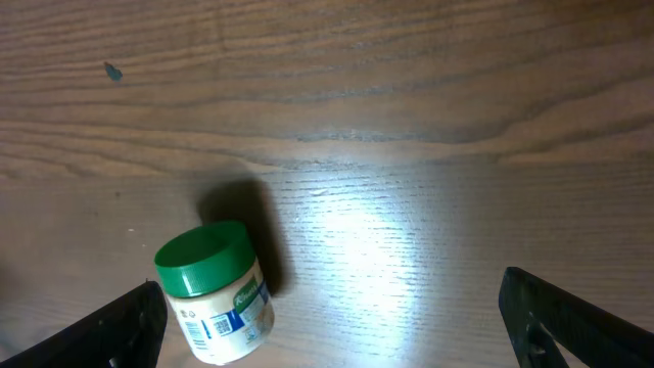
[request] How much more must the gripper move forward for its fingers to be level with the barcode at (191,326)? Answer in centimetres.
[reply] The barcode at (191,326) is 8.8 cm ahead.
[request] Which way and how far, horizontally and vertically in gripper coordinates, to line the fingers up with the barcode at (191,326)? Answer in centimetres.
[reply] The gripper should go 8.9 cm to the left and 10.8 cm down.
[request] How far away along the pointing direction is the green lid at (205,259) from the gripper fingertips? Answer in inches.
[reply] That'd be 3.8 in.
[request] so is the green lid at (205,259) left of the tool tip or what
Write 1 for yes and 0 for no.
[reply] 1
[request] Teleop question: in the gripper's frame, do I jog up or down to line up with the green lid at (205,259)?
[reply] Move down.
